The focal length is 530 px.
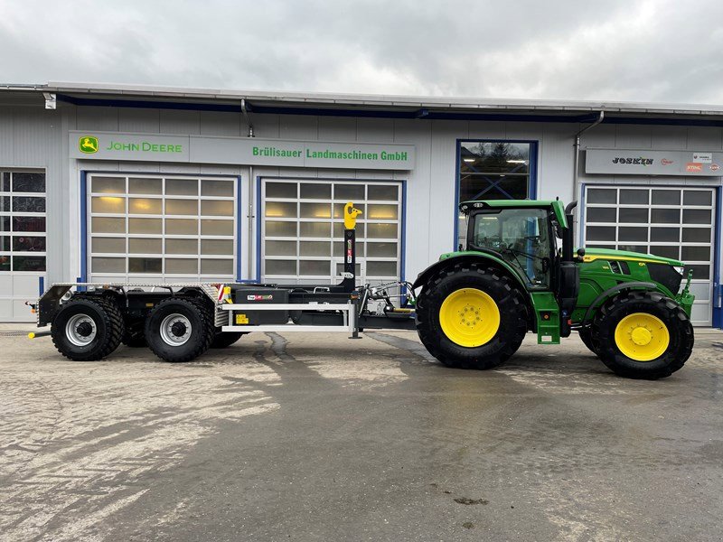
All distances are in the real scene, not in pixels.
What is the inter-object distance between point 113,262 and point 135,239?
0.74 m

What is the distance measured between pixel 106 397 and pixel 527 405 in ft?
15.3

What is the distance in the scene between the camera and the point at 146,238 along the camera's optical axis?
12.7 meters

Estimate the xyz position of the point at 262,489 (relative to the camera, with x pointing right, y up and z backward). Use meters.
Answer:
(-0.67, -1.49, -3.63)

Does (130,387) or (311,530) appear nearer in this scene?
(311,530)

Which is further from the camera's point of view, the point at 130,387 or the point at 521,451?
the point at 130,387

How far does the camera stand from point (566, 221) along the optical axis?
7.39 metres

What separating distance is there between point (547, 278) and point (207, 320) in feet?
16.5

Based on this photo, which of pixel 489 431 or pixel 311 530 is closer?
pixel 311 530

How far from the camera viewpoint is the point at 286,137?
12711 millimetres

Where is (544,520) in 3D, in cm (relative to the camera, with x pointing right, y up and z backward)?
(111, -151, -322)

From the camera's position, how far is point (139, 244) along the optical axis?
1270 cm

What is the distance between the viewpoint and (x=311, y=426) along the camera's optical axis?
16.3 ft

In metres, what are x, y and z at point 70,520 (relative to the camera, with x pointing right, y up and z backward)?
(-1.75, -1.50, -3.20)

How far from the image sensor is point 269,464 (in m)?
4.05

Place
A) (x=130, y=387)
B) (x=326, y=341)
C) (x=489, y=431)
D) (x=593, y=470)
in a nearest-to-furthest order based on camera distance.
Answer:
1. (x=593, y=470)
2. (x=489, y=431)
3. (x=130, y=387)
4. (x=326, y=341)

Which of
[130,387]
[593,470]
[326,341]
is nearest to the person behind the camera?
[593,470]

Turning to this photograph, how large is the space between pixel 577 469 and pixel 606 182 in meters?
10.7

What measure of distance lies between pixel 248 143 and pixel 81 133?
149 inches

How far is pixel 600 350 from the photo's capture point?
7074 mm

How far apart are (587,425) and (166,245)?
10472 millimetres

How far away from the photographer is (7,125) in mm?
12359

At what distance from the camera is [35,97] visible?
39.4 ft
